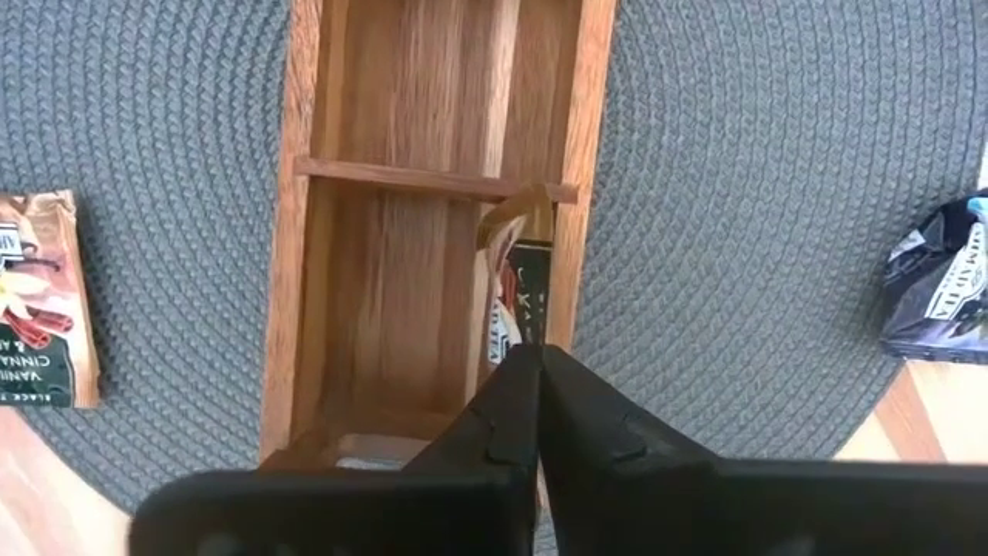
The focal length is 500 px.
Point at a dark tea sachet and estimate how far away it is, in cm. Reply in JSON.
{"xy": [934, 329], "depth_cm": 16.2}
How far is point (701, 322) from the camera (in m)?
0.177
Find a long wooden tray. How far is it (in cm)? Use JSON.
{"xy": [443, 90], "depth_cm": 16.1}
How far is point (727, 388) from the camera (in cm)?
18.0
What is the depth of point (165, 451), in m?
0.180
